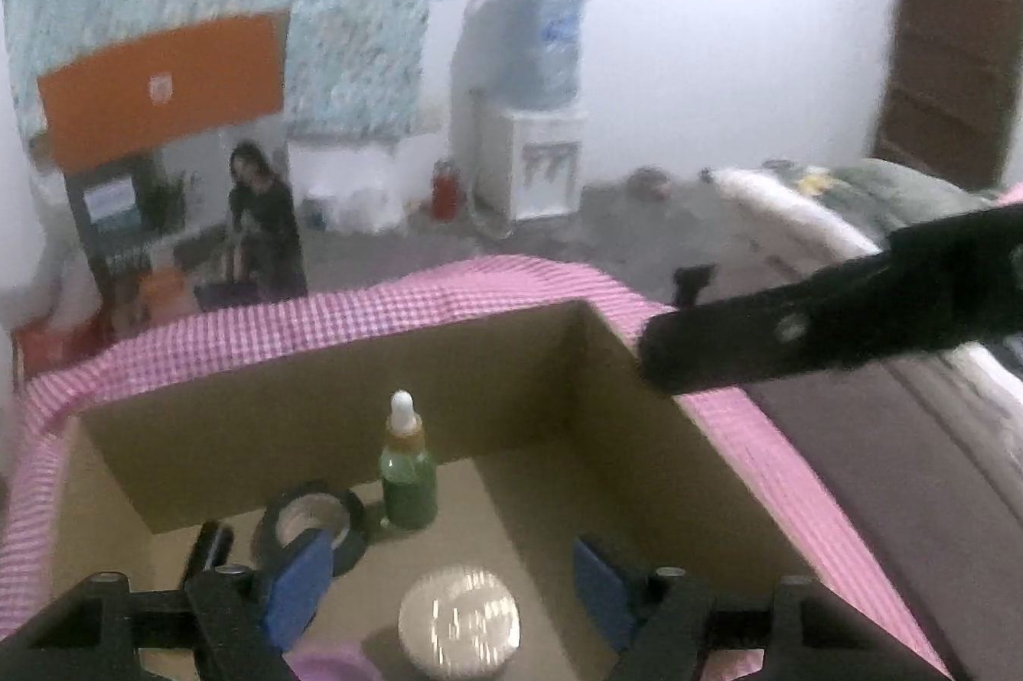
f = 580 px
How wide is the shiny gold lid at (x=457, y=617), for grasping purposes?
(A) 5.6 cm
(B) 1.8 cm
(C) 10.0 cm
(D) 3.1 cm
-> A
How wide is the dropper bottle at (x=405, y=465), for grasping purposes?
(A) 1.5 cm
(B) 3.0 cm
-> B
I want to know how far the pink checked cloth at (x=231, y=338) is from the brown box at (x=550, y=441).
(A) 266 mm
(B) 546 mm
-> A
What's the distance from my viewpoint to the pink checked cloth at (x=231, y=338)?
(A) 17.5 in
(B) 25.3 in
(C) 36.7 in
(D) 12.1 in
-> A
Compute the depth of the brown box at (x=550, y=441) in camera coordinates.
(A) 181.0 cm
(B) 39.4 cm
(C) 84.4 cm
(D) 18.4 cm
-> B
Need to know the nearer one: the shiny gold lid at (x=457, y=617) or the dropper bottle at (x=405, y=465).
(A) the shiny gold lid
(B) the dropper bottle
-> A
